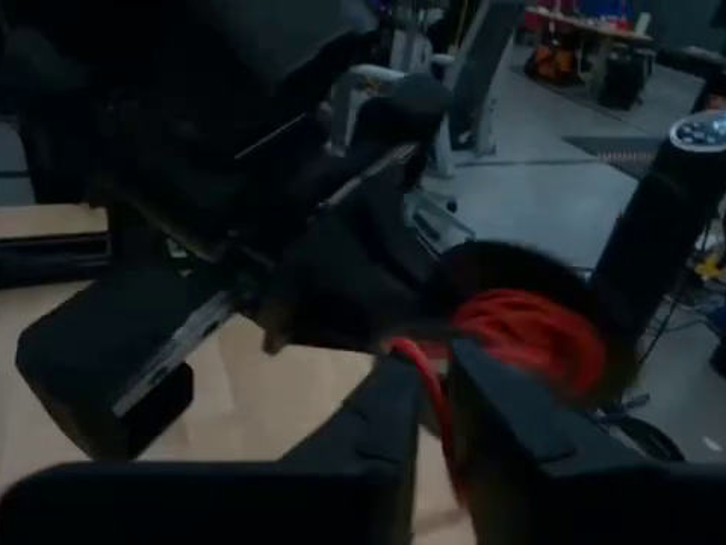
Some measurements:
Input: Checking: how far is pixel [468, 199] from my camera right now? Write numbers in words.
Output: Ten feet.
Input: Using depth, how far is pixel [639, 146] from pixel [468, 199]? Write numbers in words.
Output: Eight feet.
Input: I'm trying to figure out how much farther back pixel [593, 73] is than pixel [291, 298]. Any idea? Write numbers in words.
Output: Seventeen feet.
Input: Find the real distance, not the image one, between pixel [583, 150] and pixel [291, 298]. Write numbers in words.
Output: Fifteen feet.
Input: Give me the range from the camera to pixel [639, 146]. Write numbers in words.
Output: Fifteen feet.
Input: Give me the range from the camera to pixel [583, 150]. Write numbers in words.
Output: Thirteen feet.
